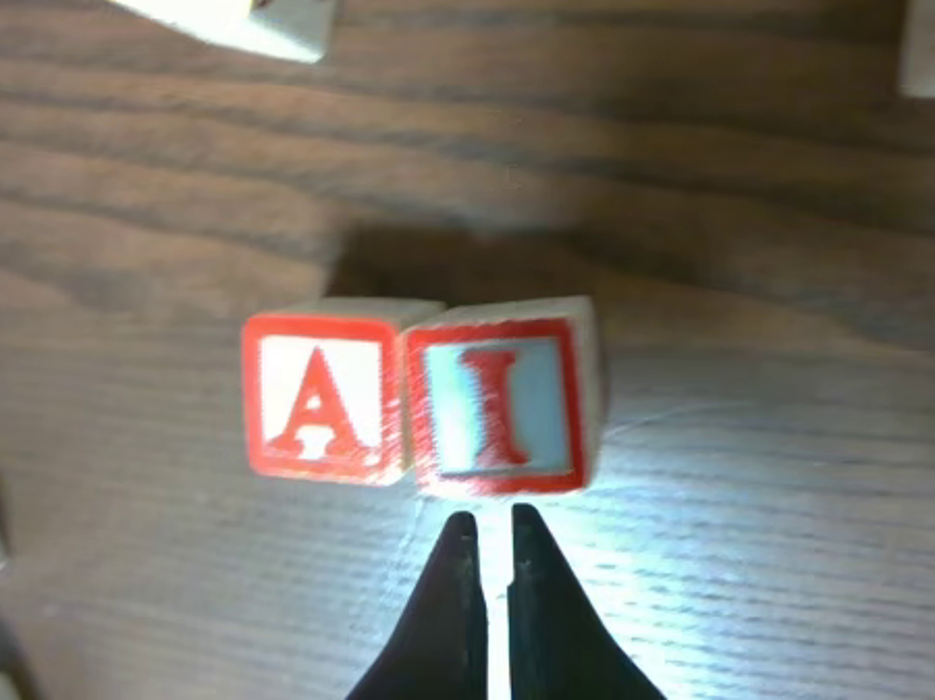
**Question:** The cube near (316, 399): left or right of the hand?
**Answer:** left

**Question:** How far does the hand have to reach forward to get level with the cube near (316, 399) in centimetres?
**Answer:** roughly 3.0 cm

